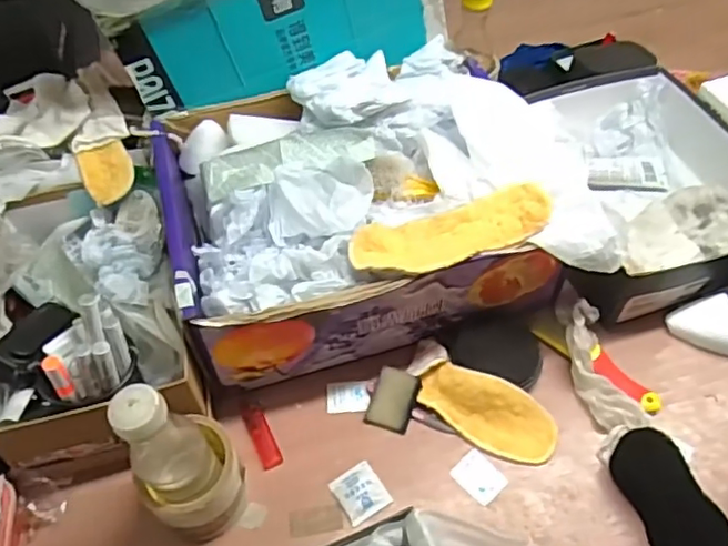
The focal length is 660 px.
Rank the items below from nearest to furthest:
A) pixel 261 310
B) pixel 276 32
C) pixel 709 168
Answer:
pixel 261 310 < pixel 276 32 < pixel 709 168

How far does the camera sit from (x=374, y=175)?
690 mm

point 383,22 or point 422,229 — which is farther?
point 383,22

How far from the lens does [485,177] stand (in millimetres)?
667

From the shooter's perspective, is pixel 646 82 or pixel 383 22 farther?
pixel 646 82

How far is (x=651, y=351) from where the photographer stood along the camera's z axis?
2.370ft

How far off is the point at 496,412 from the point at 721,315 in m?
0.28

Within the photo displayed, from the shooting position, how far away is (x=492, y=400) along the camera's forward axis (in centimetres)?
66.7

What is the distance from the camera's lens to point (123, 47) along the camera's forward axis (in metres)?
0.70

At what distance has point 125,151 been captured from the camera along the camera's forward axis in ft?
2.48

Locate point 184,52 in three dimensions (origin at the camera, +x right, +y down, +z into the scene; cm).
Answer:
(-19.7, -24.2, 72.8)

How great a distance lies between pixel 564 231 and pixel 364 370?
25.6 centimetres

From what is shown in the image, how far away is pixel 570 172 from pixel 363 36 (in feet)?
0.97

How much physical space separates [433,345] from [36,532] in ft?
1.41

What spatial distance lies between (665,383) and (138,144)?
0.65 metres

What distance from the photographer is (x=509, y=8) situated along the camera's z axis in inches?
46.84

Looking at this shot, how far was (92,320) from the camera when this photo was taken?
1.874ft

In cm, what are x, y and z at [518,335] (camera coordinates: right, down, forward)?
(16.8, 6.8, 71.1)

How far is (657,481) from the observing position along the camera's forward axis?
615 mm

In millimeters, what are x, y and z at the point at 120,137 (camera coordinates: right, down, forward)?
(-280, -156, 764)

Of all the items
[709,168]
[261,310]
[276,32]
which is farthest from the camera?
[709,168]

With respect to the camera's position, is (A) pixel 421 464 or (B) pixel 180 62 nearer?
(A) pixel 421 464

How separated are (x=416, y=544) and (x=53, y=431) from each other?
35.6cm
